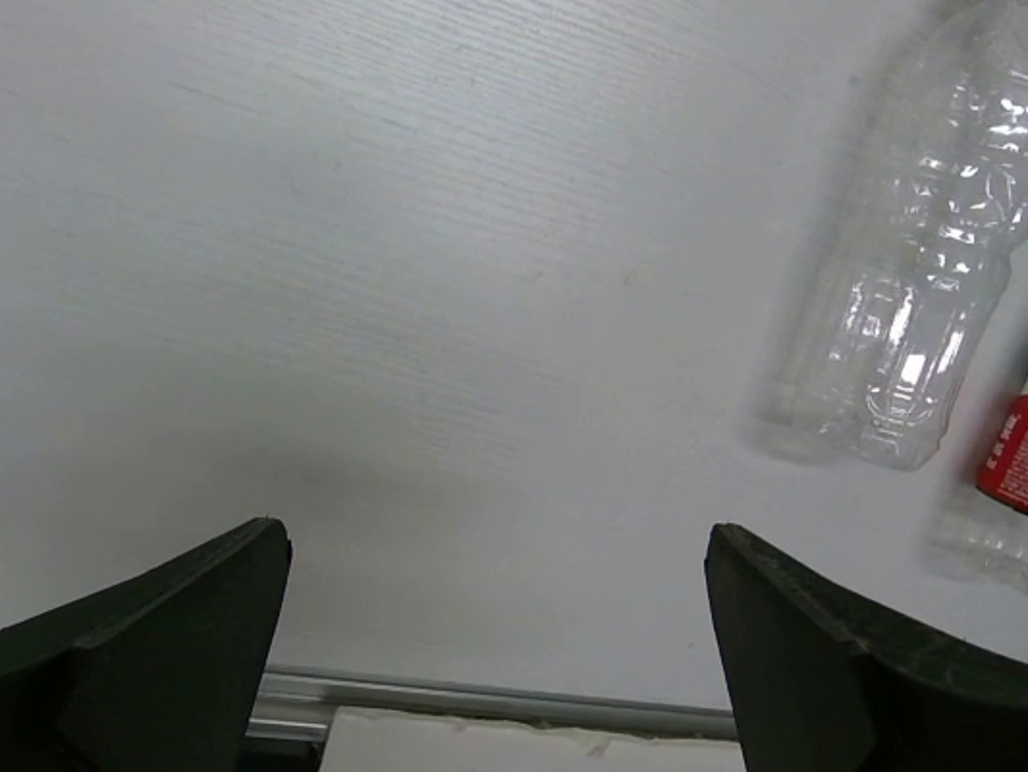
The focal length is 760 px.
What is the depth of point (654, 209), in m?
0.303
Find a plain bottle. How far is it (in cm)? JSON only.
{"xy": [969, 137], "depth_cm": 28.4}
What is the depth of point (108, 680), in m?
0.087
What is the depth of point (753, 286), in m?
0.325
